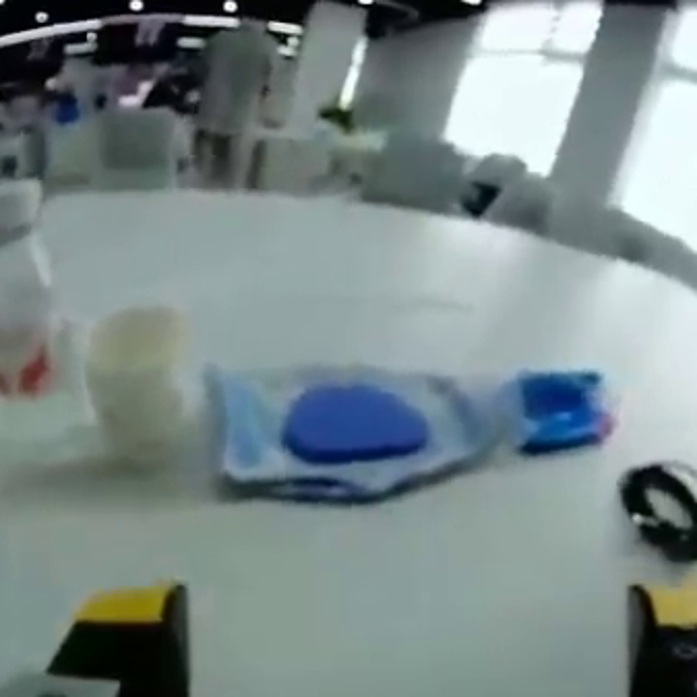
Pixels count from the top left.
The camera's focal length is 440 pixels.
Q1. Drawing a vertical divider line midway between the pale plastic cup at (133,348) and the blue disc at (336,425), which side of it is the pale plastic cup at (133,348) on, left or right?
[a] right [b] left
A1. b

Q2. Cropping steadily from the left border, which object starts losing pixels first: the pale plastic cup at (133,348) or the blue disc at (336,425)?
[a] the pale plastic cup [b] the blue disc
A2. a

